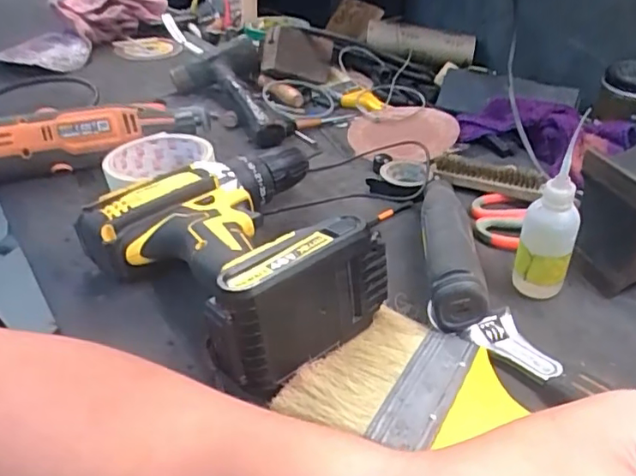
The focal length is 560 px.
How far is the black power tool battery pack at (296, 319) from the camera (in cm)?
33.1
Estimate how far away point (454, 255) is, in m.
0.400
